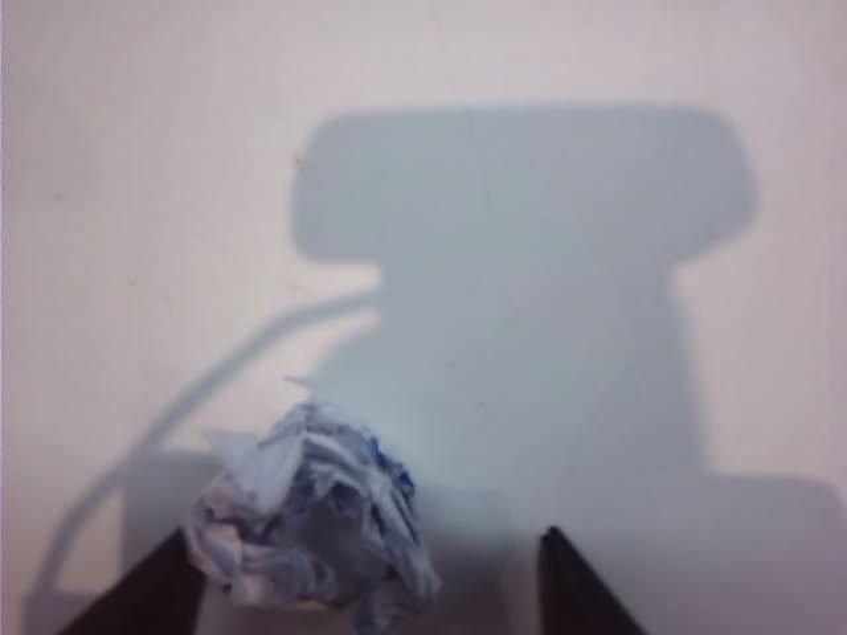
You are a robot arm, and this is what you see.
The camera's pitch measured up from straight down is 6°.
